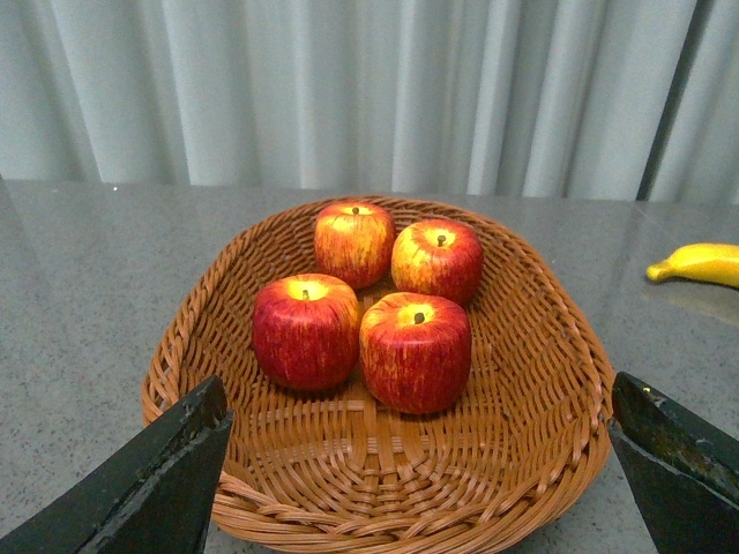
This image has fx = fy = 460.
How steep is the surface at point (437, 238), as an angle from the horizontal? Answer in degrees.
About 13°
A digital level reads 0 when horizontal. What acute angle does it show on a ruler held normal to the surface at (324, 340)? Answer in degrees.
About 15°
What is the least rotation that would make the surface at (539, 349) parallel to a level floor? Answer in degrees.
About 61°
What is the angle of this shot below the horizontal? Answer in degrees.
About 29°
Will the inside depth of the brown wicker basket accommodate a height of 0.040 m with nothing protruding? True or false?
True
